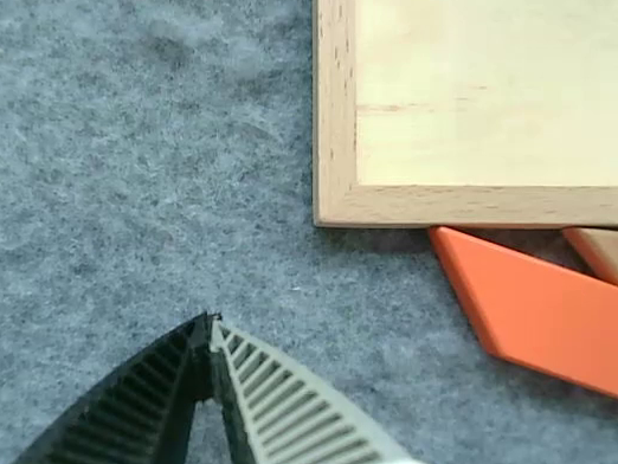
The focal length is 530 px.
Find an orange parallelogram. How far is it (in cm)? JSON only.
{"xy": [538, 313], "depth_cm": 12.6}
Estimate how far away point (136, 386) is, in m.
0.103
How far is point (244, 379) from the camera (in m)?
0.103
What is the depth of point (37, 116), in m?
0.138
